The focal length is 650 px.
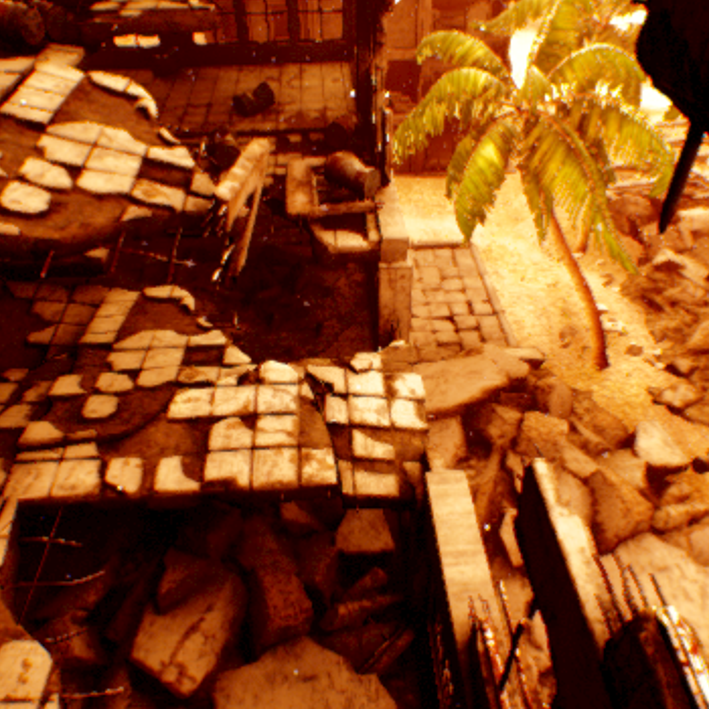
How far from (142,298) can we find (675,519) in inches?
568

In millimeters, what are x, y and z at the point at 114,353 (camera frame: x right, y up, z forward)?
(-3500, 0, 9449)

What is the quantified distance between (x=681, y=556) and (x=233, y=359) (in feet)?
43.4

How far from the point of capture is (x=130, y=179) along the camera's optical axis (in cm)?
716

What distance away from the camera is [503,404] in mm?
19012

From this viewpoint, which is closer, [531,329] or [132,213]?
[132,213]

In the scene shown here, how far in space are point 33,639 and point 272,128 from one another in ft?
38.9

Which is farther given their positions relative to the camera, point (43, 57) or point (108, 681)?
point (43, 57)

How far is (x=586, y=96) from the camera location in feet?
59.2

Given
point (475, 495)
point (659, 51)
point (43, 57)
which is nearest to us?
point (659, 51)

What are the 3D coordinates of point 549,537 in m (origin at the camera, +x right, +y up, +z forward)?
(1.02, -0.96, 3.36)

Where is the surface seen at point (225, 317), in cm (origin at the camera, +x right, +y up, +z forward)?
(-267, 75, 1345)

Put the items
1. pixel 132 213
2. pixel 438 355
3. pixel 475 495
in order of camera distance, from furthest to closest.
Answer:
pixel 438 355
pixel 475 495
pixel 132 213

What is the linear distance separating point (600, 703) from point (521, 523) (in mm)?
1199

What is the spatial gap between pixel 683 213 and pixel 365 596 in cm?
2709

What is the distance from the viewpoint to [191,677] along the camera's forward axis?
753 cm

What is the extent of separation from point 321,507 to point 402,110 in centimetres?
2731

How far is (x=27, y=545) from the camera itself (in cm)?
934

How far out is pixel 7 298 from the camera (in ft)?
35.4

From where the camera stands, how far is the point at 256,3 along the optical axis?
29541 millimetres

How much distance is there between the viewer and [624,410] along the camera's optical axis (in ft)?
69.0

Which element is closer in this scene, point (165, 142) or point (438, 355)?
point (165, 142)

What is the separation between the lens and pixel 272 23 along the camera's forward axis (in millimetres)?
30022
